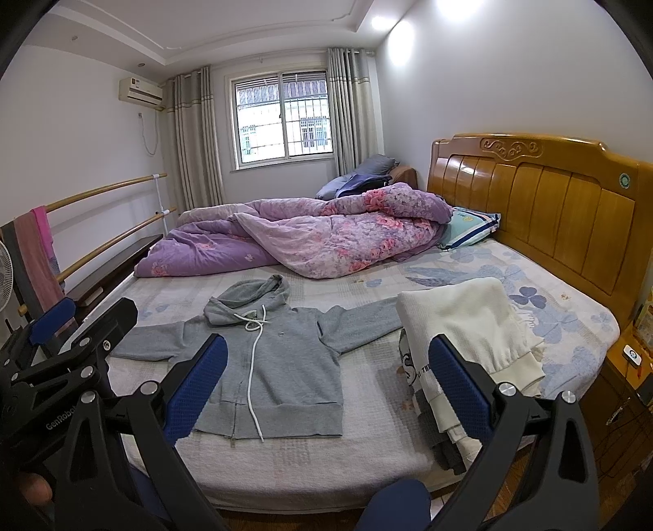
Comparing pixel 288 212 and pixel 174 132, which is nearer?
pixel 288 212

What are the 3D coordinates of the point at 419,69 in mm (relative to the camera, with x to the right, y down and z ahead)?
(898, -1866, 1751)

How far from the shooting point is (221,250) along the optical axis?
3.713 feet

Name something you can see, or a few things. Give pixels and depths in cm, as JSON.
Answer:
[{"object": "grey zip hoodie", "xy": [278, 368], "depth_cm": 56.6}]

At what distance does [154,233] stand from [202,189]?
2.988 ft

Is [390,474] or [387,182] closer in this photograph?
[390,474]

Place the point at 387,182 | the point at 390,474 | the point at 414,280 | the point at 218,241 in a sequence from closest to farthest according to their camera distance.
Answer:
the point at 390,474 → the point at 414,280 → the point at 218,241 → the point at 387,182

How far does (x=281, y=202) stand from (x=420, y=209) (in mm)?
883

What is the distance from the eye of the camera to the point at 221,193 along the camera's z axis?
3.134 metres

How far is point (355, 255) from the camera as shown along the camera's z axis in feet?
3.270

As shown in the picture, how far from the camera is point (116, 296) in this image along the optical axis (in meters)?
0.897

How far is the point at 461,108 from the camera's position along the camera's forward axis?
139.4cm

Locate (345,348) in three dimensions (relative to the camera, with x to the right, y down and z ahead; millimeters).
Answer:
(49, 208, 609)

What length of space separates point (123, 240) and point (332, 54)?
3415 millimetres

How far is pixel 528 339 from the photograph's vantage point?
378mm

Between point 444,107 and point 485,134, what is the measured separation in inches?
26.75

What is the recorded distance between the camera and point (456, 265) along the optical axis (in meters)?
0.983

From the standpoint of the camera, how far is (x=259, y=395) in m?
0.486
